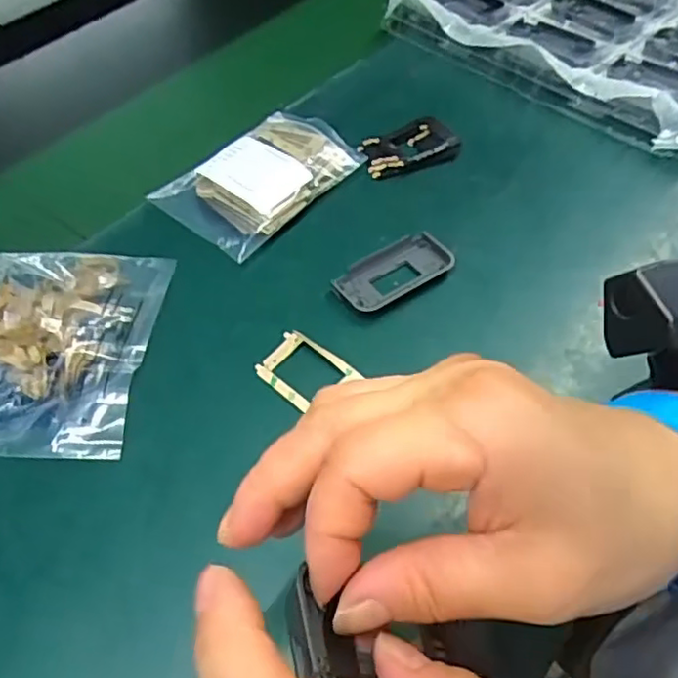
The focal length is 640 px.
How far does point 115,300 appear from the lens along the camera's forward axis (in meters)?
0.378

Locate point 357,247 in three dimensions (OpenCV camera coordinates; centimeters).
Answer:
(1.2, -5.9, 41.6)

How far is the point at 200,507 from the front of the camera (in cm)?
31.4

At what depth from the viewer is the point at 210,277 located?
40.2 centimetres

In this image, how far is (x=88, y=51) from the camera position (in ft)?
2.072

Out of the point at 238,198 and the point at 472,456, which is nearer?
the point at 472,456

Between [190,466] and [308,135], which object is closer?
[190,466]

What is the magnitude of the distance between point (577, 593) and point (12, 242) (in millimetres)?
424

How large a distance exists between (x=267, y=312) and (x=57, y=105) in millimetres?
412

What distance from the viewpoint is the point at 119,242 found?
416mm

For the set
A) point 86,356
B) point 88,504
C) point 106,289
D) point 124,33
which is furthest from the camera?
point 124,33

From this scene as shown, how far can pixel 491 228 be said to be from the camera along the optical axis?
0.442 meters

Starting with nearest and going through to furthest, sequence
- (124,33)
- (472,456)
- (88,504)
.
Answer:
(472,456)
(88,504)
(124,33)

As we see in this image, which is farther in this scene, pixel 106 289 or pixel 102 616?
pixel 106 289

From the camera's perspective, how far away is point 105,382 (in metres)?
0.333

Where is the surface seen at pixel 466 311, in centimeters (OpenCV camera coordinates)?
(7.6, -1.7, 38.5)

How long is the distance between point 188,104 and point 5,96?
20.0 centimetres

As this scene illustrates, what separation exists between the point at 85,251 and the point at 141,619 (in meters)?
0.236

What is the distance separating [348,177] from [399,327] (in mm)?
136

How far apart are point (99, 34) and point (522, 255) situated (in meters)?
0.478

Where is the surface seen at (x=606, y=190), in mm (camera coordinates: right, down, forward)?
(192, -106, 470)

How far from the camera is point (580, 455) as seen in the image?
0.550 feet

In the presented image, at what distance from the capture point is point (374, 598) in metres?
0.180
